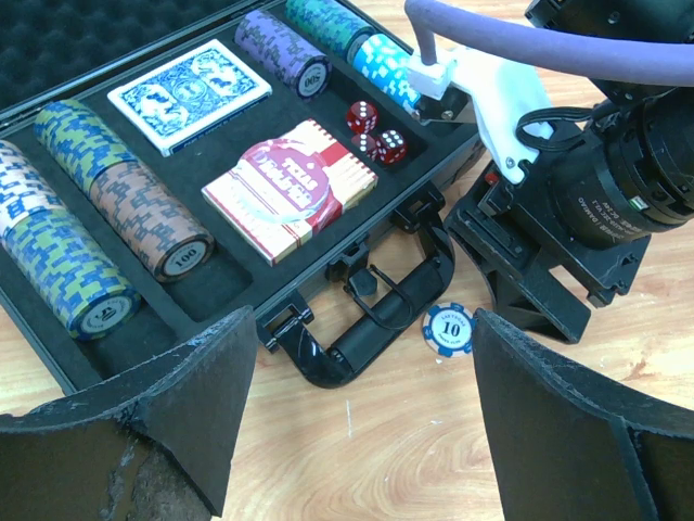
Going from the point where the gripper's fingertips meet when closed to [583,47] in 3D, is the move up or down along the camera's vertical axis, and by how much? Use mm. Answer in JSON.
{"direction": "up", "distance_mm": 79}

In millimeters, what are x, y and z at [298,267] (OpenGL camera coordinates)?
(-28, -4, -276)

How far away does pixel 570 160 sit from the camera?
22.1 centimetres

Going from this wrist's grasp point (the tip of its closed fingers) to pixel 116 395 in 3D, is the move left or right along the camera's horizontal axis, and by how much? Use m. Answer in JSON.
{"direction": "left", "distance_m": 0.045}

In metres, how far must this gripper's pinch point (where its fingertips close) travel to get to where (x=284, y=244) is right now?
0.134

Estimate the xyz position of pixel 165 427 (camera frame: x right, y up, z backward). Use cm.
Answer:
(-3.1, -2.9, -8.1)

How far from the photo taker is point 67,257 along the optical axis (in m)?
0.252

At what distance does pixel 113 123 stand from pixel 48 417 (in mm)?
293

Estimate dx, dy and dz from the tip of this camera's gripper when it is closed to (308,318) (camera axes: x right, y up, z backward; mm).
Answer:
(-27, -15, -121)

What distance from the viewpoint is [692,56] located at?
122 mm

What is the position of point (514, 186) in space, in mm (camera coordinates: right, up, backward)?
(83, 37, -227)

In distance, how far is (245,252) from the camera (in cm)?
27.8

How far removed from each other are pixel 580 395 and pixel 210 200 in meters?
0.247

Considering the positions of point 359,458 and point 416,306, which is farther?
point 416,306

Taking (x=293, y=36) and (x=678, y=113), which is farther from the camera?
(x=293, y=36)

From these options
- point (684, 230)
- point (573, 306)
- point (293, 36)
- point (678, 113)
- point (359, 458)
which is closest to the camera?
point (678, 113)

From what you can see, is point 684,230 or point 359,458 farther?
point 684,230

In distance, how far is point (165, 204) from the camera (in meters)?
0.273

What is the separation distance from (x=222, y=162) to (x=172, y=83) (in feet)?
0.249

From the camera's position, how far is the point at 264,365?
0.300 metres

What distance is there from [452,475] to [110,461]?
0.254 meters

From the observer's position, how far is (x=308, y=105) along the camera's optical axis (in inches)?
14.31

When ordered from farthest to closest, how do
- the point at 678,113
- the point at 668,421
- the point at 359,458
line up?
the point at 359,458 > the point at 678,113 > the point at 668,421

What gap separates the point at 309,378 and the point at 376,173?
0.138 metres

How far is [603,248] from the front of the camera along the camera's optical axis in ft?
0.752

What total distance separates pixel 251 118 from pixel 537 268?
0.700 feet

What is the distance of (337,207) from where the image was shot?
288mm
